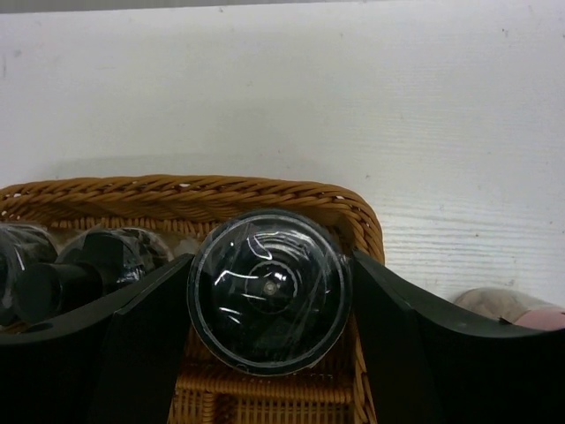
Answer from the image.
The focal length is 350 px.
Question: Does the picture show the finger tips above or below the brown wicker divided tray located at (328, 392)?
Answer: above

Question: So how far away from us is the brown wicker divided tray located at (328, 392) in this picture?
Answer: 20.1 cm

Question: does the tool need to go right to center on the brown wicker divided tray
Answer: yes

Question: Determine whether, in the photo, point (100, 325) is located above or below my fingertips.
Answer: below

